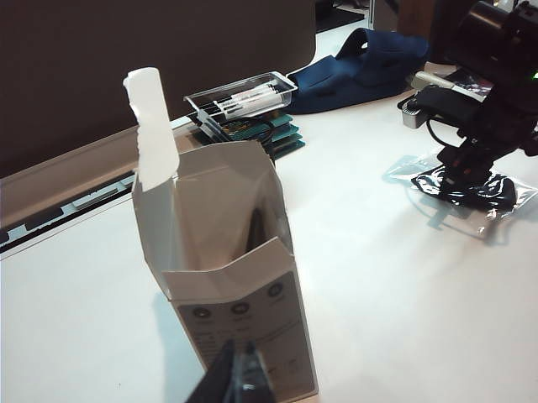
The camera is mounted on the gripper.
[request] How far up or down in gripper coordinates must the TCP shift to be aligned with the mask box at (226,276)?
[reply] The gripper should go 5.5 cm down.
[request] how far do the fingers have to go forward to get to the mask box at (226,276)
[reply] About 9.6 cm, forward only.
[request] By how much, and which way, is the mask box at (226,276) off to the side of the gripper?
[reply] Something like 1.8 cm to the left.
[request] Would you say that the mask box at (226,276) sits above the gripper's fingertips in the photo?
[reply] Yes.
